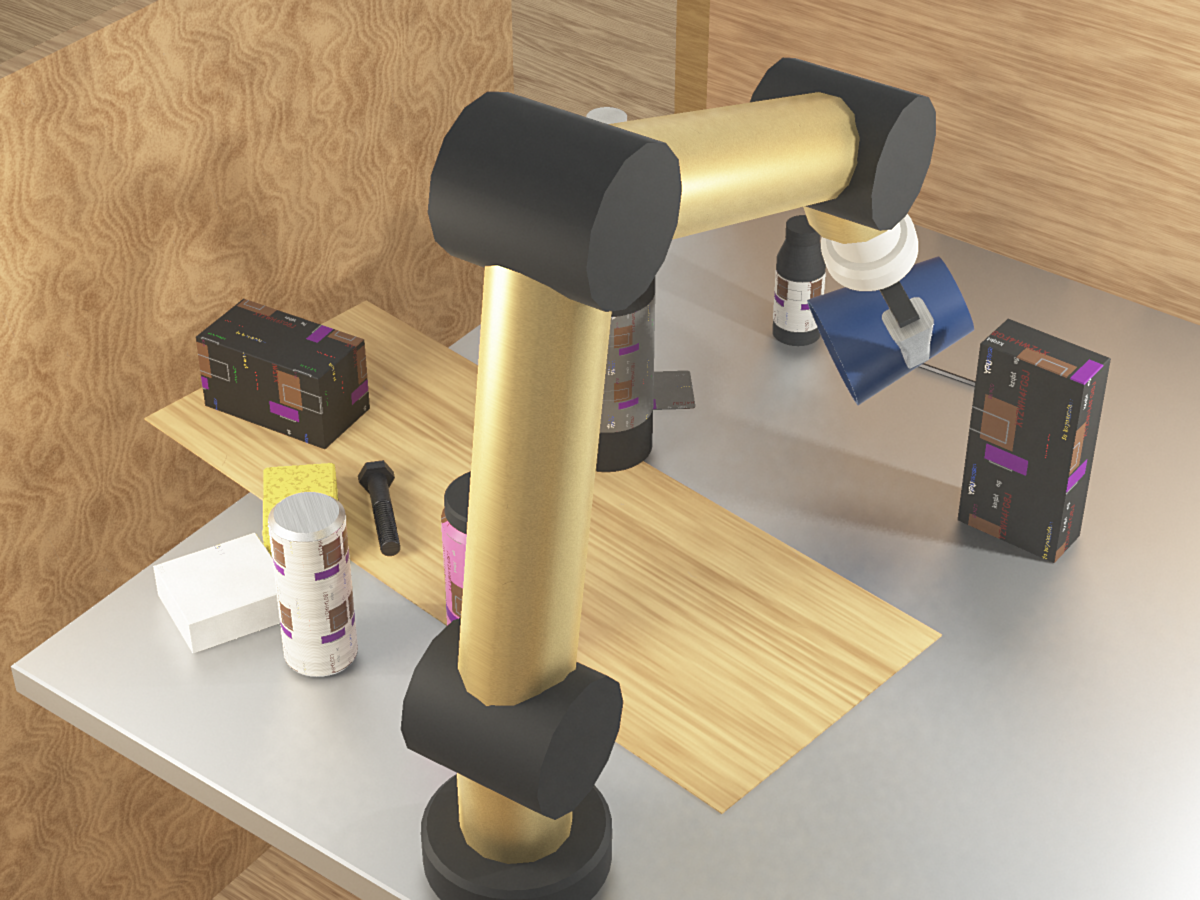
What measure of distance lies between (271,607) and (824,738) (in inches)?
16.27

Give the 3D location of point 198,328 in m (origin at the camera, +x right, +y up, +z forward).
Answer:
(-0.374, 0.113, 2.020)

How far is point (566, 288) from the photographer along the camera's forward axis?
3.733ft

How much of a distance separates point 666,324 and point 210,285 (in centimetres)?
43.4

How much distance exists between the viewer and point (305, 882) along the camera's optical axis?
241.3 cm

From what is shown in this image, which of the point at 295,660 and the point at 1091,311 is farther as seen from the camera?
the point at 1091,311

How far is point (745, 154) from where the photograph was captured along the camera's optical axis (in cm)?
128.4

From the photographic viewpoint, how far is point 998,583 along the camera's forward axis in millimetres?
1636

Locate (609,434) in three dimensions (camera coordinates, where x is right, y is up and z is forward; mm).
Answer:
(8, 12, 1718)

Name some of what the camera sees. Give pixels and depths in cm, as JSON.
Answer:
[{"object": "box", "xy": [284, 373], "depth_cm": 173.7}, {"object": "bolt", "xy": [381, 503], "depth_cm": 167.8}]

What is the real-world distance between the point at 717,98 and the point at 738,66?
47mm

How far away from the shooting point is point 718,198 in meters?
1.26

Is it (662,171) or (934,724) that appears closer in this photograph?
(662,171)

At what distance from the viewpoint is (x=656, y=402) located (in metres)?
1.82

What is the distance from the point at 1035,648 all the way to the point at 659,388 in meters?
0.42

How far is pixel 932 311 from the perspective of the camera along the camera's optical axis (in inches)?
64.66

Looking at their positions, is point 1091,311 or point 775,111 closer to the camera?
point 775,111

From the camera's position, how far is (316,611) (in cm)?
151.2
